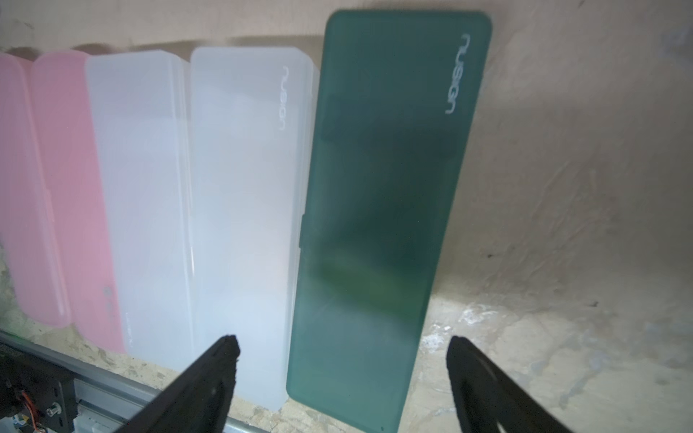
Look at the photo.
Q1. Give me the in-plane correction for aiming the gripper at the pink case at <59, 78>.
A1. Approximately 0.217 m to the left and 0.092 m up.

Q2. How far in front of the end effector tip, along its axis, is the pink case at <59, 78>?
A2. 0.143 m more.

